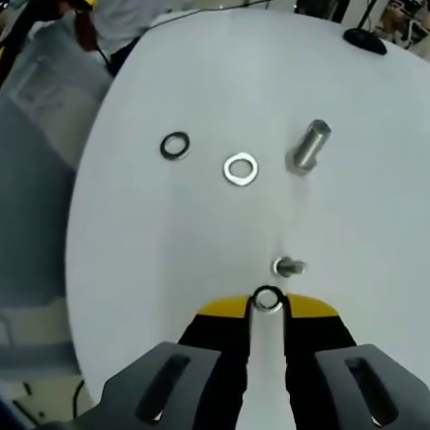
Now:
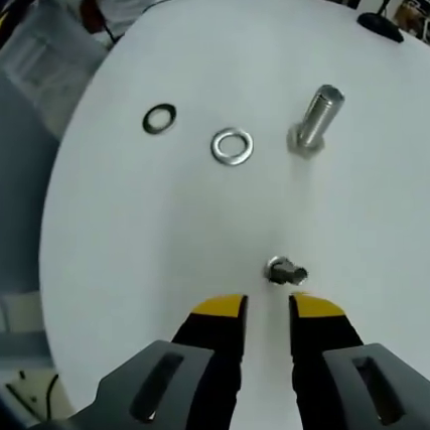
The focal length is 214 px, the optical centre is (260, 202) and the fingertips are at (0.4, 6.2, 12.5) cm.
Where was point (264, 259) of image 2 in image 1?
[270, 260]
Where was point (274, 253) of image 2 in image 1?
[278, 254]
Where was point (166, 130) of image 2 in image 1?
[182, 156]
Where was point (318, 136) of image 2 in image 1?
[312, 158]
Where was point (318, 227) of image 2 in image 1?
[314, 232]
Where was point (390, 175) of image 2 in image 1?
[374, 184]
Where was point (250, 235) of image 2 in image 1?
[258, 242]
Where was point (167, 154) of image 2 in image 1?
[184, 177]
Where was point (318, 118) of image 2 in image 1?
[311, 145]
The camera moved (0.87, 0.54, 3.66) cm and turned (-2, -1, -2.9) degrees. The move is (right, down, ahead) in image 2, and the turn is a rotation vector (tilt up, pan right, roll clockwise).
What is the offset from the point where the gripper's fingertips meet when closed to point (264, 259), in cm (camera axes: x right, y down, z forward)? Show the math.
In image 1: (270, 260)
Lens distortion: small
With the camera's turn undone = (270, 260) rotated by (2, 1, 2.9) degrees = (271, 253)
Parallax in x = 271 − 264 = 7 px, too small to triangulate
Estimated depth ≈ 15.1 cm
Right of the camera = (x − centre x) × depth / focal length = (264 − 260) × 15.1 / 214 = 0.3 cm
Down from the camera = (y − centre y) × depth / focal length = (259 − 202) × 15.1 / 214 = 4.0 cm
From the fingertips = (right, down, depth) − fingertips = (0.3, 4.0, 15.1) − (0.4, 6.2, 12.5) = (-0.1, -2.2, 2.6) cm
Would closing now pinch that exact spot? no
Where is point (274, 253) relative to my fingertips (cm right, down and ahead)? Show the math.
In image 1: (278, 254)
Lens distortion: small
With the camera's turn undone = (278, 254) rotated by (2, 1, 2.9) degrees = (279, 247)
Parallax in y = 247 − 253 = -6 px, too small to triangulate
Estimated depth ≈ 15.3 cm
Right of the camera = (x − centre x) × depth / focal length = (274 − 260) × 15.3 / 214 = 1.0 cm
Down from the camera = (y − centre y) × depth / focal length = (253 − 202) × 15.3 / 214 = 3.6 cm
From the fingertips = (right, down, depth) − fingertips = (1.0, 3.6, 15.3) − (0.4, 6.2, 12.5) = (0.6, -2.6, 2.8) cm
Would closing now pinch that exact spot? no
